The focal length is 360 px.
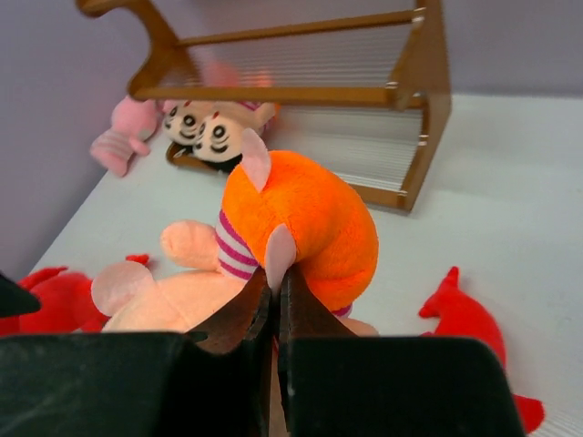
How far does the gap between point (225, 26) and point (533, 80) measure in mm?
466

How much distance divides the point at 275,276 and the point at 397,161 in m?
0.429

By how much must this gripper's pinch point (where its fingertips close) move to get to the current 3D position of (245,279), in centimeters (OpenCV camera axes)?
(-1.5, 0.6, 0.6)

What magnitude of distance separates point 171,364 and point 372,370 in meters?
0.018

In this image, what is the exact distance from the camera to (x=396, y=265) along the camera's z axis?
43.5 centimetres

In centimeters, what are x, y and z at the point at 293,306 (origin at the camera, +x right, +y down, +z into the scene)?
(0.0, 2.2, 9.3)

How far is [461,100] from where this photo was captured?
20.39 inches

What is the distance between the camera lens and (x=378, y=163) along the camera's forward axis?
51.8 centimetres

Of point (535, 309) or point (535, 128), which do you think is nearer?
point (535, 309)

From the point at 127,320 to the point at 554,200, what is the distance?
43.9 cm

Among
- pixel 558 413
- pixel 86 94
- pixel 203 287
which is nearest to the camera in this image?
pixel 203 287

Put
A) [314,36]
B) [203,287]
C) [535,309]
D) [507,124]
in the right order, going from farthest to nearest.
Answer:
[314,36] → [507,124] → [535,309] → [203,287]

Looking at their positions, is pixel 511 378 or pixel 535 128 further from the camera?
pixel 535 128

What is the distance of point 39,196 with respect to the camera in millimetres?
781

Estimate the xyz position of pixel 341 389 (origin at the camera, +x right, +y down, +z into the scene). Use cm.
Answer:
(0.4, 1.4, 3.1)

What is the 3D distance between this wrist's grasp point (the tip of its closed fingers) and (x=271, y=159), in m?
0.044

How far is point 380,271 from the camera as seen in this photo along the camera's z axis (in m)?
0.439

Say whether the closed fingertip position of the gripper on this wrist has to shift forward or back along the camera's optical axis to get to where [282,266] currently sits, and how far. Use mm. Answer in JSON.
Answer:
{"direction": "back", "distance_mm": 24}

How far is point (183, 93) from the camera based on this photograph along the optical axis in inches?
21.55

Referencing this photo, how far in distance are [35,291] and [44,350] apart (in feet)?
2.144

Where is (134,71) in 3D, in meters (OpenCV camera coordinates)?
(-0.389, -0.366, 0.873)

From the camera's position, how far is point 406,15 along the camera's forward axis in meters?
0.412

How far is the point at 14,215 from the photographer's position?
2.469ft

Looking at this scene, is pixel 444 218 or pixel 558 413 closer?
pixel 558 413

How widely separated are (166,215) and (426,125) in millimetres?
473

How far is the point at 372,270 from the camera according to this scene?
0.508 feet

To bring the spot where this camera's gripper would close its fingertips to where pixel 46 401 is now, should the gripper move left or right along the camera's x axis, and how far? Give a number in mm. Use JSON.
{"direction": "left", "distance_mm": 16}
